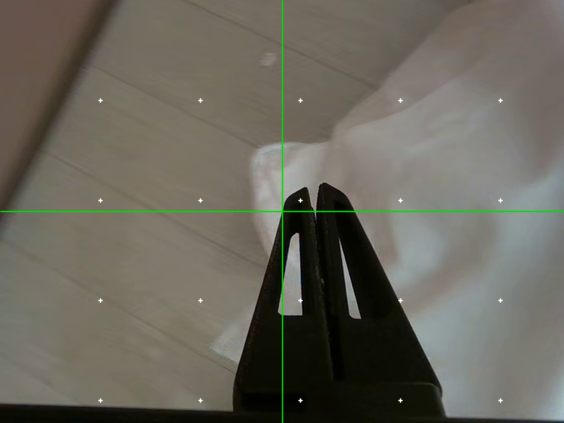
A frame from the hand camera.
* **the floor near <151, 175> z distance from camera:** 73.8 cm
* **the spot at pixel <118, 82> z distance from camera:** 73.3 cm
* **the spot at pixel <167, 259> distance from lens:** 74.7 cm
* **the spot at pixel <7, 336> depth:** 78.7 cm
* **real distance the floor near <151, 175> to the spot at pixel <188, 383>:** 41.3 cm
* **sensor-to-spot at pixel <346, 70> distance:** 69.4 cm
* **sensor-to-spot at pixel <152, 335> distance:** 75.4 cm
